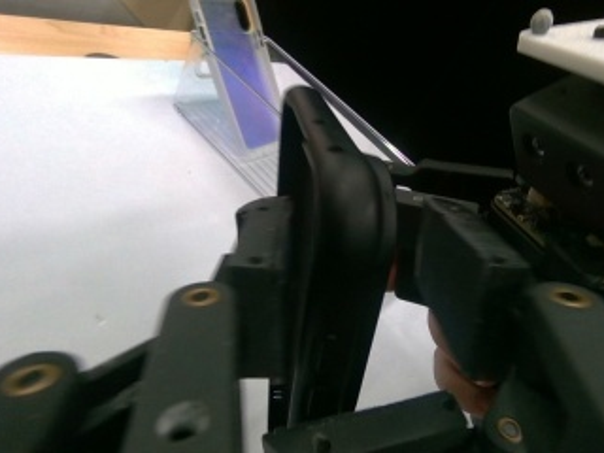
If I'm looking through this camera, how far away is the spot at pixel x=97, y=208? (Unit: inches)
10.8in

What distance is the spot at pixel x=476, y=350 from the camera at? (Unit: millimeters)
80mm

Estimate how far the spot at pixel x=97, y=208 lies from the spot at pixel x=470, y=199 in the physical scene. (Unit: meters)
0.233m

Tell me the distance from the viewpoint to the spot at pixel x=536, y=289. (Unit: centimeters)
7.1cm

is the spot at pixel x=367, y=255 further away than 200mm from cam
no

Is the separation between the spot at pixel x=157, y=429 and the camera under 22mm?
no

